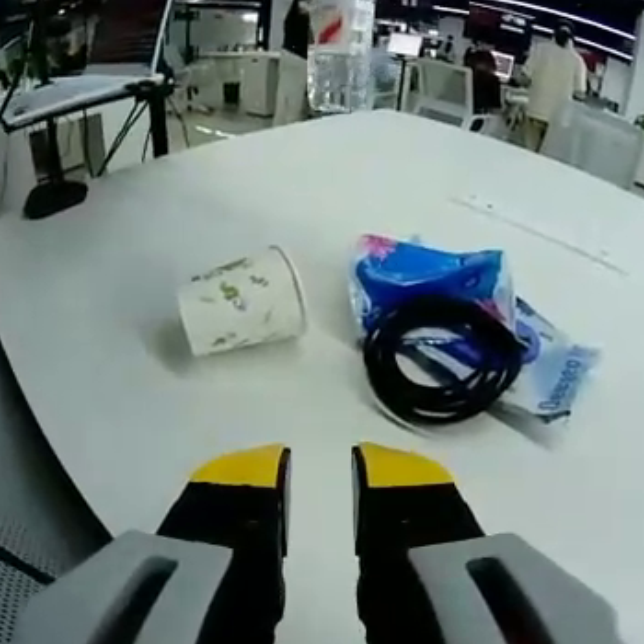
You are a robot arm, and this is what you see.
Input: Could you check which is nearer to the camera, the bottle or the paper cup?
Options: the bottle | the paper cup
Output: the paper cup
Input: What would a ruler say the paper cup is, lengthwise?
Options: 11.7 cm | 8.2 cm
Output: 8.2 cm
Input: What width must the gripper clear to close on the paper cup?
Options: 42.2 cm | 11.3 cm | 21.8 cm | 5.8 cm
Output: 5.8 cm
